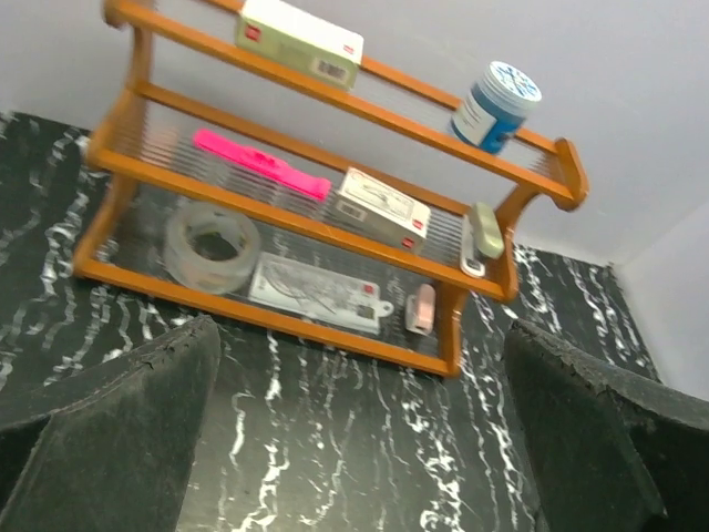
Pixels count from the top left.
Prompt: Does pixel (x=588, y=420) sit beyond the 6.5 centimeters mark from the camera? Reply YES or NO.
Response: YES

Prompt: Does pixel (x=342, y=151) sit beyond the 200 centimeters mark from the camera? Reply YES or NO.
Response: NO

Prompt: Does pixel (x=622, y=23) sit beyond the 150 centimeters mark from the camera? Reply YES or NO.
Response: NO

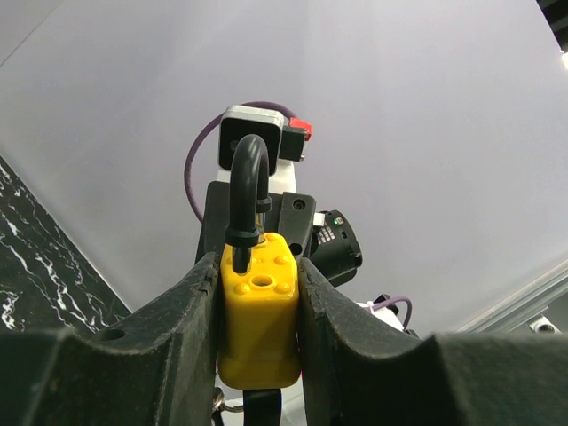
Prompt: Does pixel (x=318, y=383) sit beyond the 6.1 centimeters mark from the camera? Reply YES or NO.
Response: YES

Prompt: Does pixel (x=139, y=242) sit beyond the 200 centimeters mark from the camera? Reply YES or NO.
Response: NO

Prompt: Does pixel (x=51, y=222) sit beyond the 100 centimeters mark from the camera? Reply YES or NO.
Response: NO

